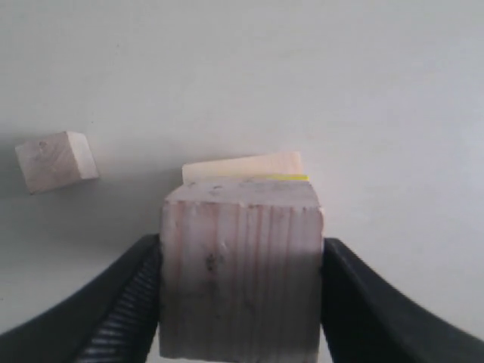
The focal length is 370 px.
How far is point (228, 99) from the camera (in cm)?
31.8
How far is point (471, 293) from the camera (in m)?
0.33
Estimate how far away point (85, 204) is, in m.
0.31
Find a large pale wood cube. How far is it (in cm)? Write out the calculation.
Pixel: (243, 238)
Edge pixels: (162, 268), (319, 272)
Apparent size = √((319 − 162)² + (272 − 268)²) = 157 px
Actual size ≈ 4.4 cm
Depth = focal length × actual size / apparent size = 370 × 4.4 / 157 = 10.4 cm
